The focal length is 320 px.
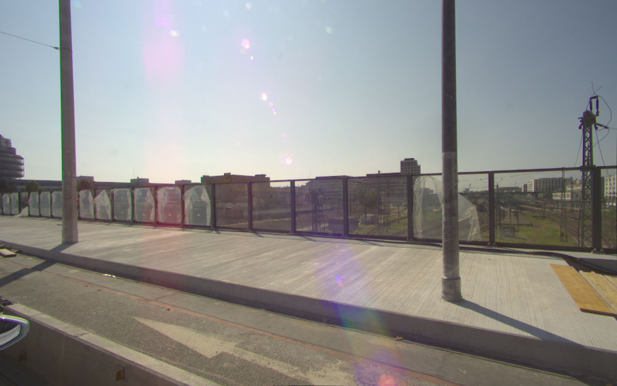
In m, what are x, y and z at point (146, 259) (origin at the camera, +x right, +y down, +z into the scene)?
(-3.71, 1.33, 7.19)

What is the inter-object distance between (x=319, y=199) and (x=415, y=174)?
17.3m

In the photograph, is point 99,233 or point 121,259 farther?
point 99,233

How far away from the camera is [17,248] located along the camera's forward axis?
33.0 feet

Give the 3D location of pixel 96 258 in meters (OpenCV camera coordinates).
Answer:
(-5.09, 1.36, 7.57)

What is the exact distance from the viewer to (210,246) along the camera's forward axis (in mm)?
8700

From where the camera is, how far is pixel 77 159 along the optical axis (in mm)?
10161

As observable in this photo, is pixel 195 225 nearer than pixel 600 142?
Yes

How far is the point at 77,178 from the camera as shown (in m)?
10.2

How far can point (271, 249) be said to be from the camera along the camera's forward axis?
26.7 ft

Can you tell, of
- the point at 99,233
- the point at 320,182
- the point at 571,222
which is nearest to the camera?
the point at 571,222

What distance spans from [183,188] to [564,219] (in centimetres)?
1338

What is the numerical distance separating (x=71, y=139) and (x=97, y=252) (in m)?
4.20

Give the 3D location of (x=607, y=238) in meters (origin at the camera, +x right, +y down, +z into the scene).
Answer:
(6.41, 0.81, 6.78)

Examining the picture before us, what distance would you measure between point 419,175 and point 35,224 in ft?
61.8

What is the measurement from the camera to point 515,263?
6176 mm

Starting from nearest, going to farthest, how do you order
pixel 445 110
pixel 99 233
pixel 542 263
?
1. pixel 445 110
2. pixel 542 263
3. pixel 99 233

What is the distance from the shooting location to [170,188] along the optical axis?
14767 millimetres

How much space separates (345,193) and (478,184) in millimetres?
3665

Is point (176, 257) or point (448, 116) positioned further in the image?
point (176, 257)

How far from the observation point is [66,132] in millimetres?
9887

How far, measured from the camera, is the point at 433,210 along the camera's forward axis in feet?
28.4

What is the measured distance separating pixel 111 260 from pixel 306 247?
15.0 feet
